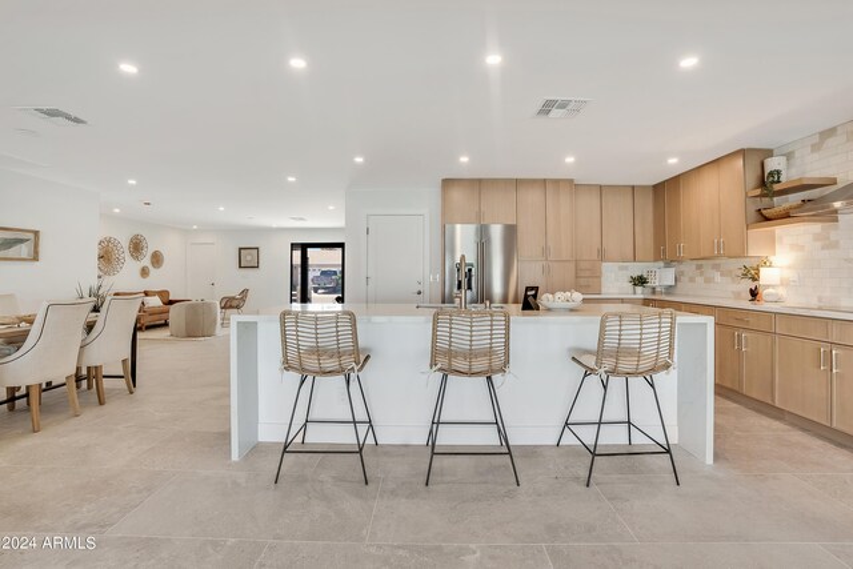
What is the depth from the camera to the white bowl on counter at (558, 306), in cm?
282.4
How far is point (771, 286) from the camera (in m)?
3.959
